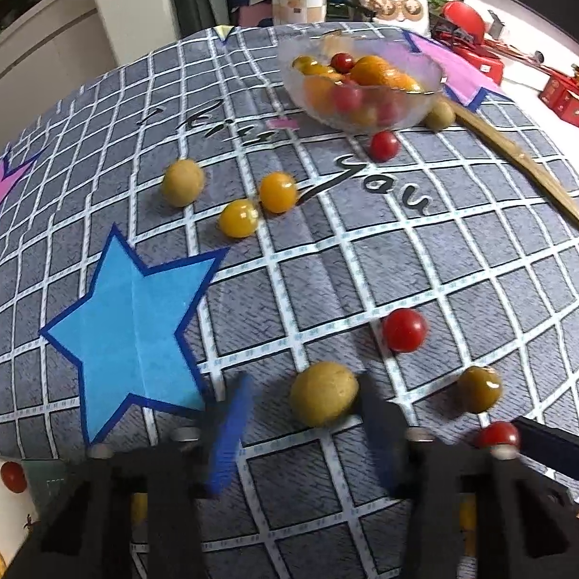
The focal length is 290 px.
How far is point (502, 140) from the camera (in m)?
0.182
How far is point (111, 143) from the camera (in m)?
0.191
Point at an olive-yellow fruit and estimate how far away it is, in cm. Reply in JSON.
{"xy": [324, 390], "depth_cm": 10.4}
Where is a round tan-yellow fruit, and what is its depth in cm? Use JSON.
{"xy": [441, 116], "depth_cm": 17.4}
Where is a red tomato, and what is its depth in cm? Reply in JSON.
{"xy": [404, 328], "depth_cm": 11.9}
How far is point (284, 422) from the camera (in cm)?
12.0
